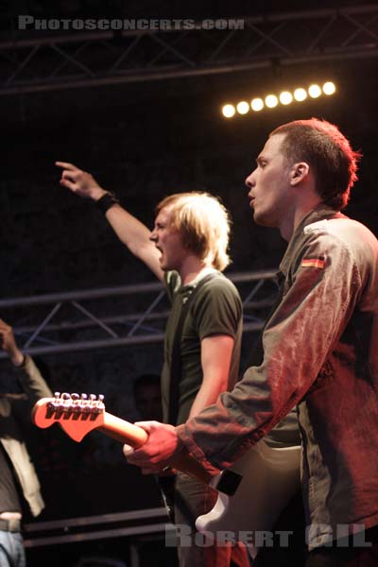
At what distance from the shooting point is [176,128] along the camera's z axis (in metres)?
8.74

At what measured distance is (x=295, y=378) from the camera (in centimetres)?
195

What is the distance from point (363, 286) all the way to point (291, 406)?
37 centimetres

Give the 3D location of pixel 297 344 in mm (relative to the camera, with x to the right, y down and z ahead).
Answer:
(265, 150, 1964)

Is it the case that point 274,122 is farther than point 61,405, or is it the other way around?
point 274,122

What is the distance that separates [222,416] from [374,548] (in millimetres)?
481

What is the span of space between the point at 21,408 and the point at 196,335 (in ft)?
10.1

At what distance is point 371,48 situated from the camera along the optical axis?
6.59m

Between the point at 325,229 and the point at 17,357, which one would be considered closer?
the point at 325,229

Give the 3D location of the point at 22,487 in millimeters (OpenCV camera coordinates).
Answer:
(-1164, 1421, 5586)

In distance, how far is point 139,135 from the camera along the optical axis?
29.0ft

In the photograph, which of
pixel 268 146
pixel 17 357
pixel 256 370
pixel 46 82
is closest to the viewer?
pixel 256 370

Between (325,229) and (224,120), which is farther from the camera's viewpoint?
(224,120)

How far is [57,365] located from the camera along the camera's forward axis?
8.52m

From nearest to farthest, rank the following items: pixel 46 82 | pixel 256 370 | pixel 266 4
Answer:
pixel 256 370, pixel 46 82, pixel 266 4

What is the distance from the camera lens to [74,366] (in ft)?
27.8

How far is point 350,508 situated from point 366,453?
0.14 metres

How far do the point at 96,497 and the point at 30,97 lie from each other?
14.0 ft

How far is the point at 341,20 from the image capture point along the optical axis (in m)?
7.82

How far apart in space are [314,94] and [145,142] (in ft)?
7.82

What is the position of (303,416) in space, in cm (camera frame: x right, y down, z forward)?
(30, 35, 212)

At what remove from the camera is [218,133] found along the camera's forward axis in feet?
28.7

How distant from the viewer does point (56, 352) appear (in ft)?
21.1
